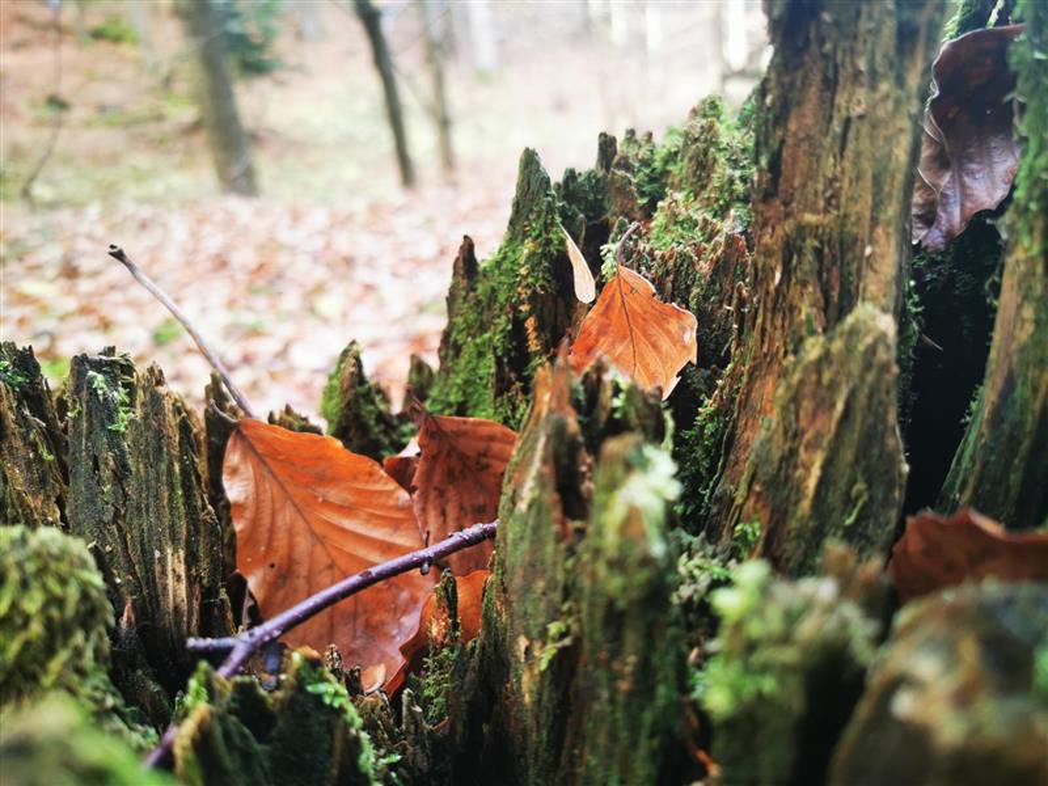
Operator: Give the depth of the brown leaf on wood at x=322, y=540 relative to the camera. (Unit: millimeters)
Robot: It's roughly 265 mm from the lens.
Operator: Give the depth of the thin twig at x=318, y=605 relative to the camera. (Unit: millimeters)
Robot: It's roughly 217 mm from the lens.
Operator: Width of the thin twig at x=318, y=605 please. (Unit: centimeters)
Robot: About 0.4 cm across.
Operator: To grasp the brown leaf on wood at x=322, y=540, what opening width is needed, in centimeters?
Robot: Around 4.7 cm, I'd say.
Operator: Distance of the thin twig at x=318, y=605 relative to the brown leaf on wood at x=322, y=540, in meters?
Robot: My estimate is 0.049 m.
